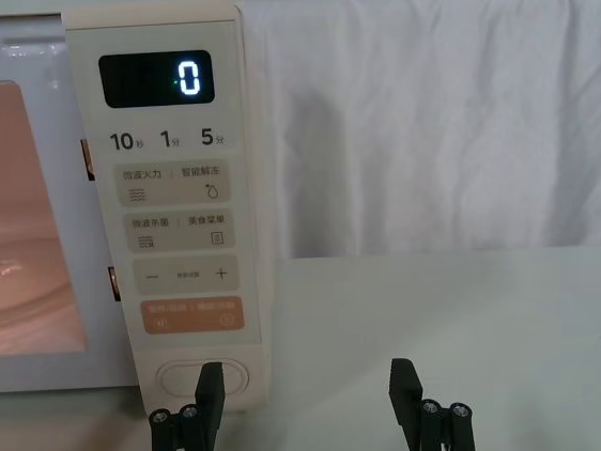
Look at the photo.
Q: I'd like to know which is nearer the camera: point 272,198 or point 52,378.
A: point 52,378
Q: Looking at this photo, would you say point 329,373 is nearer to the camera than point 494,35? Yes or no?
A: Yes
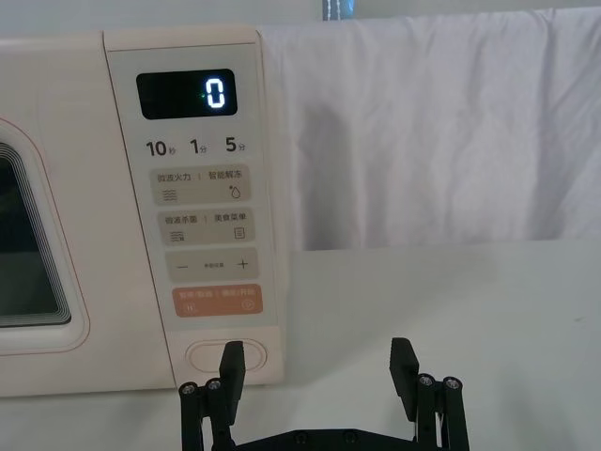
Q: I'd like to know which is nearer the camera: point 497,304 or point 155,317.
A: point 155,317
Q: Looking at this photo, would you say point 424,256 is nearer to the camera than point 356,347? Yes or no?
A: No
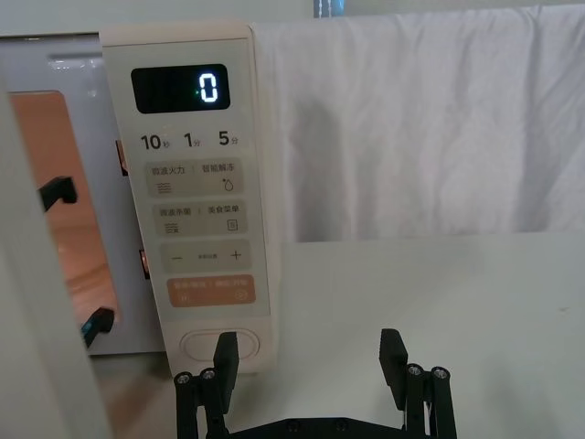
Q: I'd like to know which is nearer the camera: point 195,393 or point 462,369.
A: point 195,393
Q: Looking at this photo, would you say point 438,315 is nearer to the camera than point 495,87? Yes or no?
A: Yes
